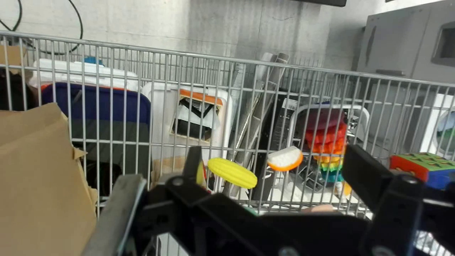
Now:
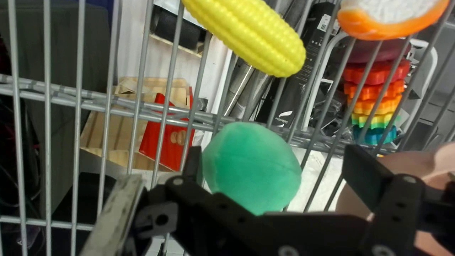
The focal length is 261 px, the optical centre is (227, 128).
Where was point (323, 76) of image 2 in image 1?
[294, 136]
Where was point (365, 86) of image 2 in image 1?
[320, 144]
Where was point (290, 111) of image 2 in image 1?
hidden
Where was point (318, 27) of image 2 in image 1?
[282, 106]
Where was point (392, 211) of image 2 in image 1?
on the gripper
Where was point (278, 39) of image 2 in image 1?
[247, 179]
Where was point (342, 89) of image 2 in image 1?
[307, 145]
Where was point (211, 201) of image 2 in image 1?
on the gripper
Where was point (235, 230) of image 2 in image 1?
on the gripper
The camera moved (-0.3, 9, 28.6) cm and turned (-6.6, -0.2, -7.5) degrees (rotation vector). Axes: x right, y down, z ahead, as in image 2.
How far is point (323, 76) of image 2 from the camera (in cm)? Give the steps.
Same point in image 1: (294, 136)
Lens distortion: small
With the camera's turn undone = (294, 136) rotated by (6.6, 0.2, 7.5) degrees = (295, 115)
Parallax in y = 115 - 76 = 39 px
Pixels from centre = 115 - 128 = -13 px
Depth = (focal length · move down - pixels from centre · move ahead) / parallax = (261 · 9 - (-13) · 28.6) / 39 = (2349 - (-371.8)) / 39 = 2720.8 / 39 = 69.8 cm
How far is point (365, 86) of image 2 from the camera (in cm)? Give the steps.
Same point in image 1: (320, 144)
Lens distortion: small
With the camera's turn undone = (320, 144) rotated by (6.6, 0.2, 7.5) degrees = (320, 126)
Parallax in x = 320 - 365 = -45 px
Pixels from centre = 320 - 227 = 93 px
Depth = (focal length · move right - pixels from centre · move ahead) / parallax = (261 · (-0.3) - 93 · 28.6) / (-45) = (-78.3 - 2659.8) / (-45) = -2738.1 / (-45) = 60.8 cm
